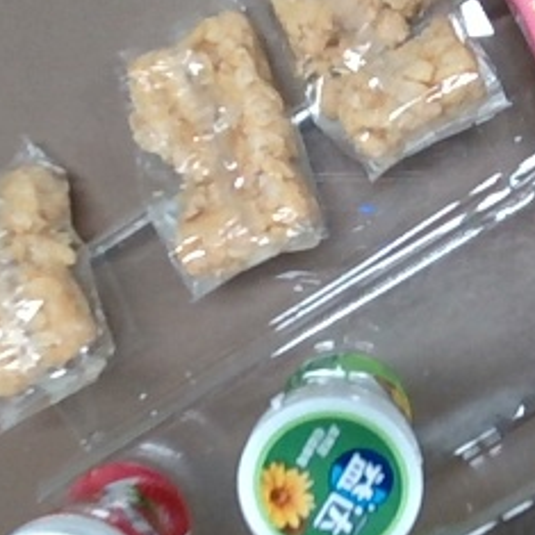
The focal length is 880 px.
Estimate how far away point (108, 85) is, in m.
0.414
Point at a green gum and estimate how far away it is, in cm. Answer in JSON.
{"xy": [333, 476], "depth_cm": 25.7}
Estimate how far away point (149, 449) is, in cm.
43.4
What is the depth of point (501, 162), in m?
0.405
